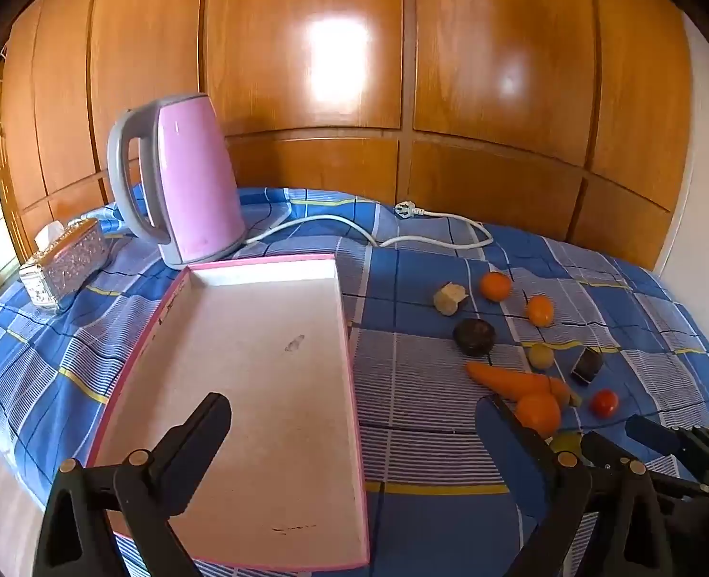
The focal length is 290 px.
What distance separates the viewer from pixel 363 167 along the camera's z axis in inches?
19.92

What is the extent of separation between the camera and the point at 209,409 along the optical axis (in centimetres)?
8.6

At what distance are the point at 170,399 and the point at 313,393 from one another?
0.123 meters

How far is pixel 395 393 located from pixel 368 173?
414 millimetres

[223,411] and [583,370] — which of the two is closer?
[223,411]

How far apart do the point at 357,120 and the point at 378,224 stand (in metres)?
0.195

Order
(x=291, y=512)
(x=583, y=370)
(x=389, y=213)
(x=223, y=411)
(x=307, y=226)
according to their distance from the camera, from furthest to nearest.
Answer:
1. (x=389, y=213)
2. (x=307, y=226)
3. (x=583, y=370)
4. (x=291, y=512)
5. (x=223, y=411)

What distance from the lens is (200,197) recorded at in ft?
1.096

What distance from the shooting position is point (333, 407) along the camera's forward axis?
20.3cm

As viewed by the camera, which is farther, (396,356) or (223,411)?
(396,356)

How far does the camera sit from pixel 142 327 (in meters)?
0.268

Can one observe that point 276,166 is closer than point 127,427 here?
No

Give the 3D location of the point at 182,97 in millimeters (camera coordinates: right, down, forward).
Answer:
(-213, -245, 263)

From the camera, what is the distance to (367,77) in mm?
411

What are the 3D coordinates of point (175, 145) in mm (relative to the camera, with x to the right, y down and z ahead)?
(-220, -182, 283)

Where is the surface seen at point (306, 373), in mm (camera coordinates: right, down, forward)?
(-39, 69, 230)

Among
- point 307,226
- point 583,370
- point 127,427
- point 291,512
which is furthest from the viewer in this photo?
point 307,226

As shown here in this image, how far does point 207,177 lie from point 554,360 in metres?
0.466

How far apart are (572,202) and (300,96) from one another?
57.6 cm

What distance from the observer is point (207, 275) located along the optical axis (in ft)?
1.072

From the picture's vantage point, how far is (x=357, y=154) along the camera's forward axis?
0.493 m

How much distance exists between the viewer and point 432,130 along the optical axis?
45.3cm

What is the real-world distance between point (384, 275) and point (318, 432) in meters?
0.218
